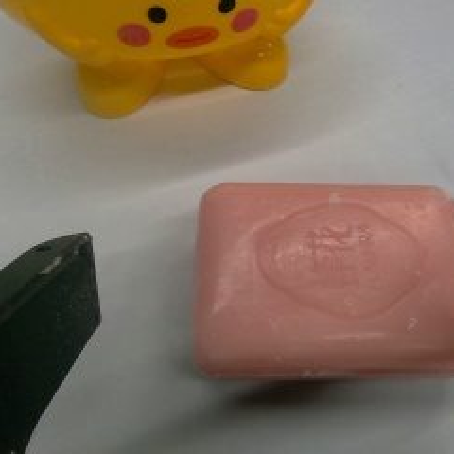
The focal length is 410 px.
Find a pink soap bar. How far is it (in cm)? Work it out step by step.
Position in the image: (335, 267)
Opposite edges: (343, 186), (343, 377)
Size in pixels = 377 - 186 = 191 px
Real size ≈ 5.1 cm
Distance = focal length · real size / size in pixels = 410 · 5.1 / 191 = 10.9 cm
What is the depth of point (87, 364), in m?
0.119
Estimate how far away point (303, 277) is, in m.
0.105
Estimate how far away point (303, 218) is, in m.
0.112
